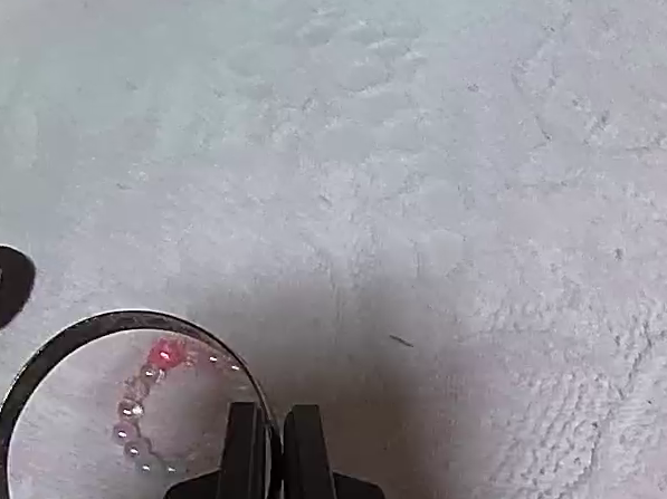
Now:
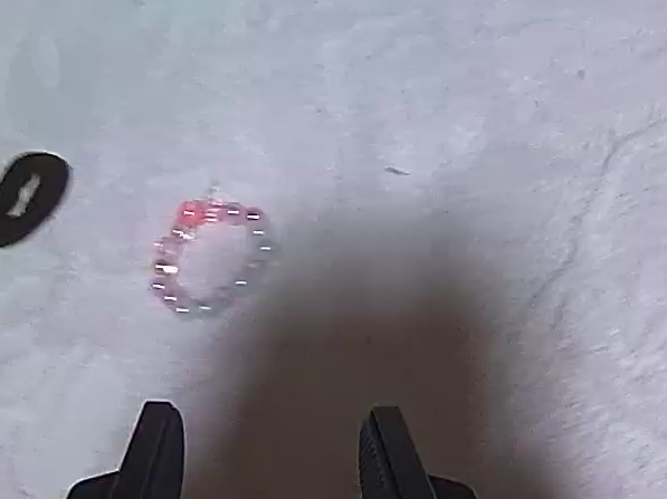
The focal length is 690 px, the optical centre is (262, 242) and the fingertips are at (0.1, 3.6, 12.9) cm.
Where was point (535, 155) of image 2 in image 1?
[560, 344]
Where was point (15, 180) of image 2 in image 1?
out of view
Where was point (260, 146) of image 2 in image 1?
[249, 284]
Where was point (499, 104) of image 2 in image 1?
[524, 277]
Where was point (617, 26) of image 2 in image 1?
[659, 200]
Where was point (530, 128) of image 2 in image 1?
[556, 311]
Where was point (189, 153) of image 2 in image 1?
[167, 278]
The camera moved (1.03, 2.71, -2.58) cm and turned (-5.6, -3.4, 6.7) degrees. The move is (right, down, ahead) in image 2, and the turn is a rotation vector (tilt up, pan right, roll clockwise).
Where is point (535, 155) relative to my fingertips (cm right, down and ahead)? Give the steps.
Same point in image 1: (560, 344)
Lens distortion: too large to triangulate
Depth by eye ≈ 19.7 cm
Right of the camera ≈ 8.3 cm
Down from the camera ≈ -2.6 cm
Offset = (right, down, depth) - fingertips = (8.3, -2.6, 19.7) - (0.1, 3.6, 12.9) = (8.2, -6.2, 6.8) cm
If I closed now, would that point be between the fingertips? no
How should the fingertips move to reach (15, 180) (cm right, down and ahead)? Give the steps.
Same point in image 1: out of view, so can't triangulate
Depth by eye ≈ 29.6 cm
Right of the camera ≈ -11.2 cm
Down from the camera ≈ -2.8 cm
Offset = (right, down, depth) - fingertips = (-11.2, -2.8, 29.6) - (0.1, 3.6, 12.9) = (-11.3, -6.4, 16.7) cm
If I closed now, would that point be between the fingertips? no
